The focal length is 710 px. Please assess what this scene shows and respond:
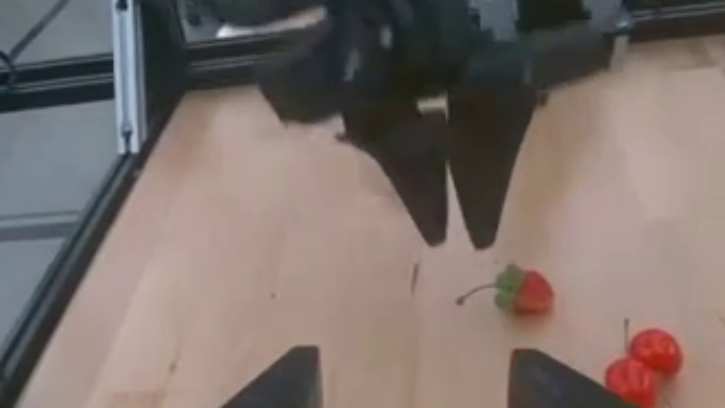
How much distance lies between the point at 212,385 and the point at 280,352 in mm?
43

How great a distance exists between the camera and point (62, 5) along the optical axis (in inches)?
130.68

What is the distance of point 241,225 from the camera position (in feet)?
1.700

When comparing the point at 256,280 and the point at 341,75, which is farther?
the point at 256,280

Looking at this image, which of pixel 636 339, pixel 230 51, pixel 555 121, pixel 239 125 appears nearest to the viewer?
pixel 636 339

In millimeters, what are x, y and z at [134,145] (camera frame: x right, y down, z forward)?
(-200, -51, 627)

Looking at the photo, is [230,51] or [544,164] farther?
[230,51]

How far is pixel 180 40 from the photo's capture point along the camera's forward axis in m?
0.697

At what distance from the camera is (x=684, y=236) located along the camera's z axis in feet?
1.426

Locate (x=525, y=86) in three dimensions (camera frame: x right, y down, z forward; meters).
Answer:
(0.063, -0.045, 0.281)

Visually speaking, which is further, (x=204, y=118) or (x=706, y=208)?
(x=204, y=118)

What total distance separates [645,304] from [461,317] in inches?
4.03

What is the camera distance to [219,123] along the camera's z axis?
65.5 centimetres

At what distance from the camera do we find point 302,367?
92 mm

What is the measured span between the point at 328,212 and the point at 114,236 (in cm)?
16.6

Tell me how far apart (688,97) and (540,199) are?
171 mm

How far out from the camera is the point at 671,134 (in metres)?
0.525

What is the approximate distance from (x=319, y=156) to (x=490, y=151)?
0.256 meters

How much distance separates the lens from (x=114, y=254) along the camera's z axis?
0.517 meters

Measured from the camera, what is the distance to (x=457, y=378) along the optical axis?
37.3cm

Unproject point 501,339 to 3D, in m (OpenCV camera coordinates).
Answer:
(0.077, 0.076, 0.390)

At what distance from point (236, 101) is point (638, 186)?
37.7cm

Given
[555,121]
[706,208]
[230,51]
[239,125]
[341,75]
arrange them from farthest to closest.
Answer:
1. [230,51]
2. [239,125]
3. [555,121]
4. [706,208]
5. [341,75]
